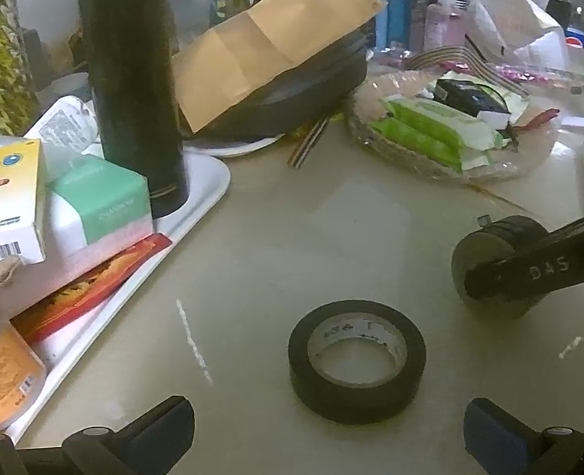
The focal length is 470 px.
I want the one farther from the camera, the tape roll at column 357, row 359 or the worktop at column 335, row 228. Answer: The worktop.
Tell me by how much pixel column 129, row 328 is farther from the camera than pixel column 144, row 409. (in cm) No need to be exact. Answer: ~5 cm.
Pixel column 249, row 198 — depth (cm)? No need to be exact. Answer: ~40 cm.
